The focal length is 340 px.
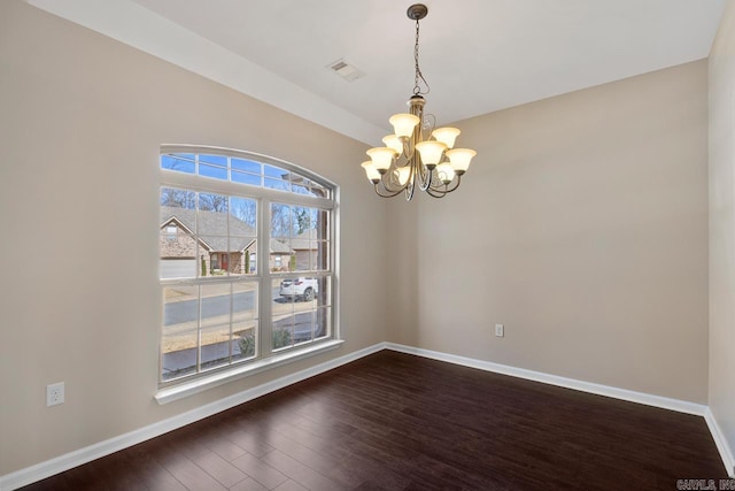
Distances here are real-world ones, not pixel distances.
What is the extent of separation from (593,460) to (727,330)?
1216 mm

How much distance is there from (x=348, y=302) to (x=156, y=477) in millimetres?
2428

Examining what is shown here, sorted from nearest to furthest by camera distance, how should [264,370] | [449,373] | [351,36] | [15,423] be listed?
1. [15,423]
2. [351,36]
3. [264,370]
4. [449,373]

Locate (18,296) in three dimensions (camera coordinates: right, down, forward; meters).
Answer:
(-1.97, 0.29, 1.90)

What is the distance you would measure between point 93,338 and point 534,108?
4.31m

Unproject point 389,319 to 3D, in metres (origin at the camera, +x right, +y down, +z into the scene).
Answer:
(0.31, 1.01, 4.64)

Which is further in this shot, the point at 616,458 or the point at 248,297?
the point at 248,297

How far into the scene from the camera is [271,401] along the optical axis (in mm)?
2980

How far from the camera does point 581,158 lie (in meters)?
3.27

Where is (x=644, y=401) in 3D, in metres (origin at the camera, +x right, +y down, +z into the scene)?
(2.43, 1.37, 2.95)

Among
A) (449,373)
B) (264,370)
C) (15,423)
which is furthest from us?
(449,373)

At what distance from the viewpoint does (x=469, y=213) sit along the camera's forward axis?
397 cm

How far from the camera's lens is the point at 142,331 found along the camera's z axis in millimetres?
2361

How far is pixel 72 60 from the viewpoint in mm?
2088

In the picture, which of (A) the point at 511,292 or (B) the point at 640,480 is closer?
(B) the point at 640,480

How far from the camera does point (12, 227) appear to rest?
188 centimetres

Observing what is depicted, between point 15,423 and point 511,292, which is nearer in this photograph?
point 15,423

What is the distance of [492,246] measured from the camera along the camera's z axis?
3.80 metres

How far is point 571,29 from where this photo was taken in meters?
2.45

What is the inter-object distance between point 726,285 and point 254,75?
12.8 ft

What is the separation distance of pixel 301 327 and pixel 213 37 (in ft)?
9.04

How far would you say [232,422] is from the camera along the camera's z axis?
2.61 m

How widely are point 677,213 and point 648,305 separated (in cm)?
82
